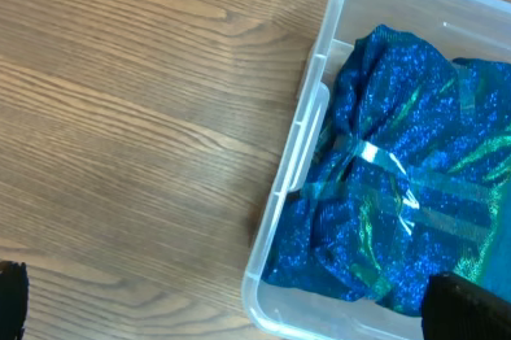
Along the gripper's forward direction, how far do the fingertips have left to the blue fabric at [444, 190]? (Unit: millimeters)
Around 198mm

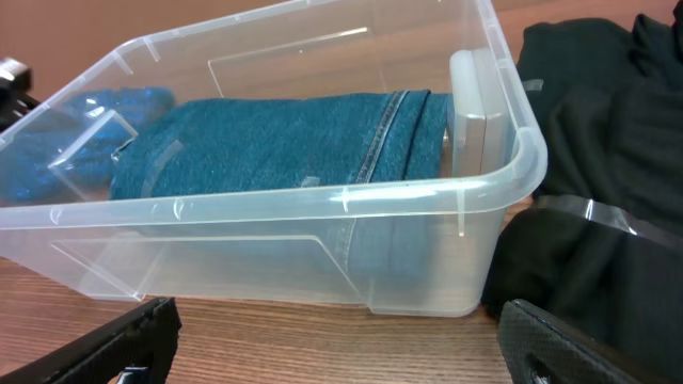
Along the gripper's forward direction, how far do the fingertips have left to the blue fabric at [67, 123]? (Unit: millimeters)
Around 278mm

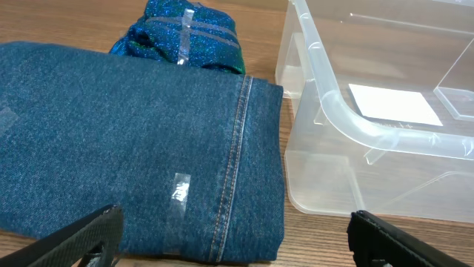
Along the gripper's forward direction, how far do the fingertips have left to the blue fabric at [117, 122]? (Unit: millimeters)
Around 110mm

